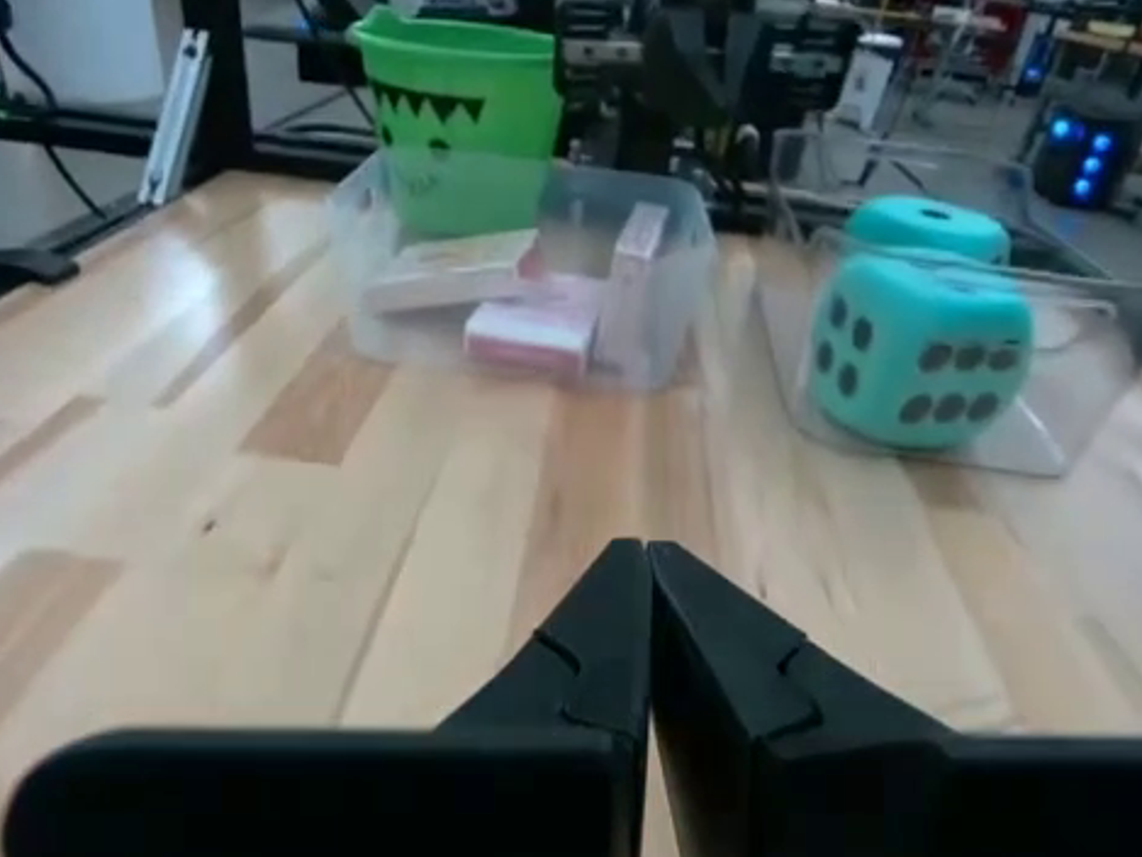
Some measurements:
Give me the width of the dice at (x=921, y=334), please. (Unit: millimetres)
approximately 103mm

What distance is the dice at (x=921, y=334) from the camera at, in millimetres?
approximately 368mm

